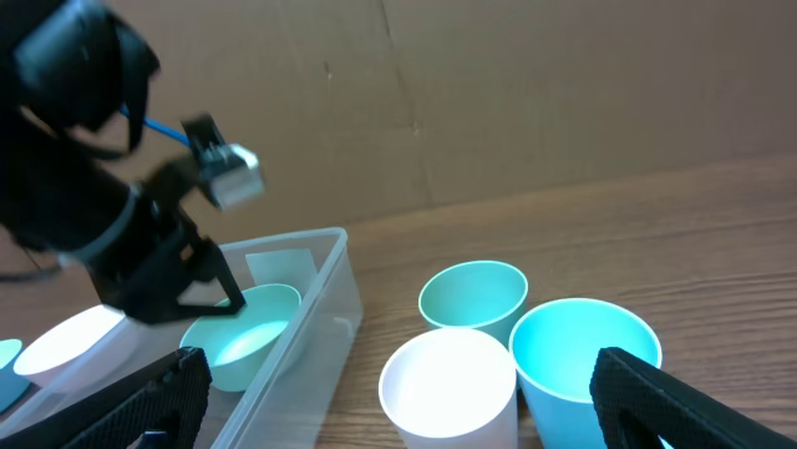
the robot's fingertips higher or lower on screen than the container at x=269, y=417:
higher
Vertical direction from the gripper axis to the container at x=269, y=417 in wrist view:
down
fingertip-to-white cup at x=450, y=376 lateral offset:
32 mm right
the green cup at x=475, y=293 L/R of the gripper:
right
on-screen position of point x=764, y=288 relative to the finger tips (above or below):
above
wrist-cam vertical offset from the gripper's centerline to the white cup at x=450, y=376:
108 mm down
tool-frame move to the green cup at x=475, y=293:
63 mm right / 116 mm down / 202 mm forward
